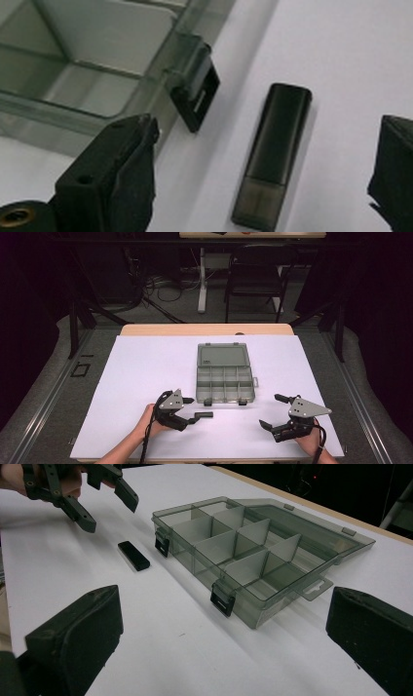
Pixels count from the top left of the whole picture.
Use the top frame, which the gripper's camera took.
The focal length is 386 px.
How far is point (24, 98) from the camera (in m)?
0.121
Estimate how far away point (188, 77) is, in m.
0.140
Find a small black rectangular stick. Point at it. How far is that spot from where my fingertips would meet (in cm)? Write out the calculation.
Where the fingertips would meet: pixel (273, 148), depth ~ 11.2 cm
Small black rectangular stick: pixel (272, 158), depth ~ 14.4 cm
Forward = object depth - fingertip depth = 14.4 - 11.2 = 3.2 cm
Right of the fingertips ~ 0.2 cm
Down from the fingertips ~ 0.4 cm
Straight-line distance = sqrt(forward**2 + right**2 + down**2) = sqrt(3.2**2 + 0.2**2 + 0.4**2) = 3.2 cm
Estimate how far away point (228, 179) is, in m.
0.149
